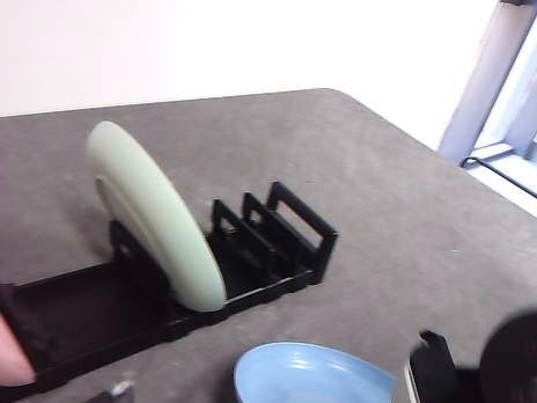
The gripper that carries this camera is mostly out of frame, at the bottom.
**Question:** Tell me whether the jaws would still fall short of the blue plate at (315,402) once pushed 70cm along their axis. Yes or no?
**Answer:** no

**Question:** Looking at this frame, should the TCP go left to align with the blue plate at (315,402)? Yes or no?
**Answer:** yes

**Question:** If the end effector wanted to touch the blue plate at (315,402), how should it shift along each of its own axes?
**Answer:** 1.8cm left, 22.3cm down and 31.9cm forward

